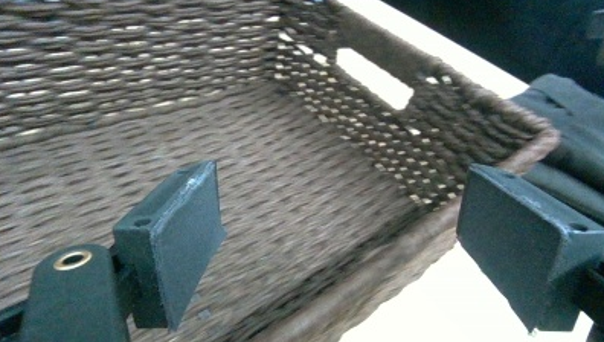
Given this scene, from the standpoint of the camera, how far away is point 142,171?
266 mm

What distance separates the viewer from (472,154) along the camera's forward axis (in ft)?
0.731

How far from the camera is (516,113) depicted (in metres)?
0.192

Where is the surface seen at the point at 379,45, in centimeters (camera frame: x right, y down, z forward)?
(5.8, -9.5, 25.0)

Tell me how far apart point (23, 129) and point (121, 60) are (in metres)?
0.090

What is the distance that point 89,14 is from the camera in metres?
0.236

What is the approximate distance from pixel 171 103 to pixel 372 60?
191 mm

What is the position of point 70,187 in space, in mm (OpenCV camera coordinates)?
(-170, 12, 246)

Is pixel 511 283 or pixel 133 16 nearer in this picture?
pixel 511 283

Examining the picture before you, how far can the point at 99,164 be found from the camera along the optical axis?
26.4cm

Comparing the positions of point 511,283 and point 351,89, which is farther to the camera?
point 351,89

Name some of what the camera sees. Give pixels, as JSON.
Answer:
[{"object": "cloth", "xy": [589, 142]}]

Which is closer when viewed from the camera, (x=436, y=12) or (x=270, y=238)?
(x=270, y=238)

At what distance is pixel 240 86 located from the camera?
1.173ft

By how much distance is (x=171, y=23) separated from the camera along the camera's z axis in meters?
0.273

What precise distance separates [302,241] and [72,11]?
226 millimetres

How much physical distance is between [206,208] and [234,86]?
28.4cm

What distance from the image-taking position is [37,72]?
240 millimetres
